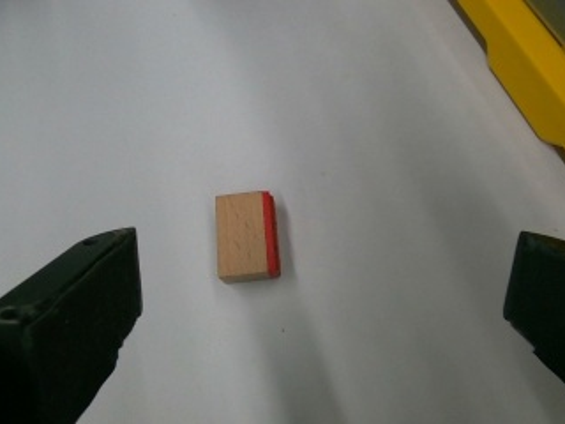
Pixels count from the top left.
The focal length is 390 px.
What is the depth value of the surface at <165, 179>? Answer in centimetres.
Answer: Roughly 18.6 cm.
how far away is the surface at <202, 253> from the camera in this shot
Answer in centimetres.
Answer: Roughly 17.1 cm.
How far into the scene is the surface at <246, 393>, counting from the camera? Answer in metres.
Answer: Roughly 0.151 m.
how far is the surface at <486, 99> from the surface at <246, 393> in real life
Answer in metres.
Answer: Roughly 0.178 m.
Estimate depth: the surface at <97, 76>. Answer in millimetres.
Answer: Roughly 209 mm.
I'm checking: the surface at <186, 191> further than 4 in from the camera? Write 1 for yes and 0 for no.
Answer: 1
